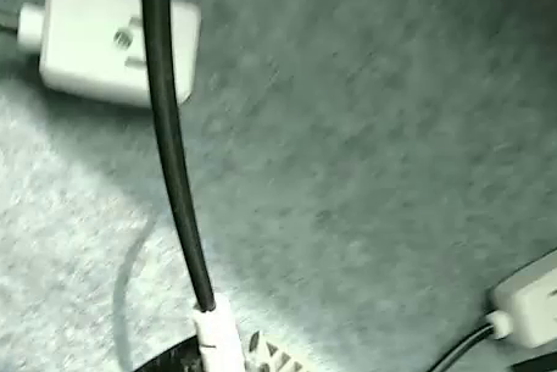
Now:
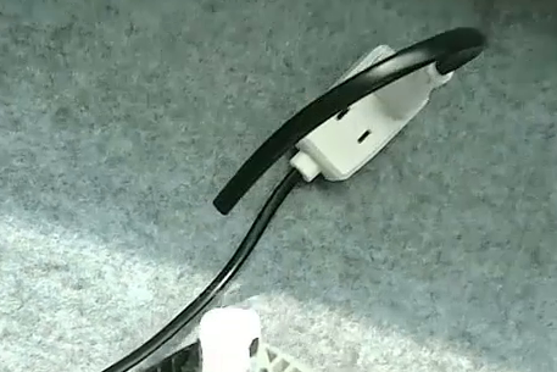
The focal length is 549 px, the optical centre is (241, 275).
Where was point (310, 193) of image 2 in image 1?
[489, 351]
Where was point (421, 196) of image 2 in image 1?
out of view
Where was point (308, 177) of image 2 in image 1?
[501, 335]
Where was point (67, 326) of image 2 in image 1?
out of view
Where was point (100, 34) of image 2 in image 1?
[364, 158]
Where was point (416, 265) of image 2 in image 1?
out of view
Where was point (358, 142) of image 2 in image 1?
out of view
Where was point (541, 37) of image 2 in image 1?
out of view
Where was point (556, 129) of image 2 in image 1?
out of view
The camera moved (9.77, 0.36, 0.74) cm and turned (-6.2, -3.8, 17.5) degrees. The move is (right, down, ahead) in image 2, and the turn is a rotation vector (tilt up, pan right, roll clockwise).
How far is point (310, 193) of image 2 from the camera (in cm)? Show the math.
Match in image 1: (489, 351)
Lens distortion: small
Corrected for the turn = (489, 351) rotated by (6.2, 3.8, -17.5) degrees = (536, 208)
Shift in x = 536 - 310 = 226 px
Pixels from centre = 536 - 241 = 295 px
Depth = (focal length * move right - pixels from centre * move ahead) / shift = (549 * 9.77 - 295 * 0.74) / 226 = (5363.73 - 218.3) / 226 = 5145.43 / 226 = 22.8 cm
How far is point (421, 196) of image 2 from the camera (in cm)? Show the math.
Match in image 1: out of view, so can't triangulate
Estimated depth ~ 23.7 cm
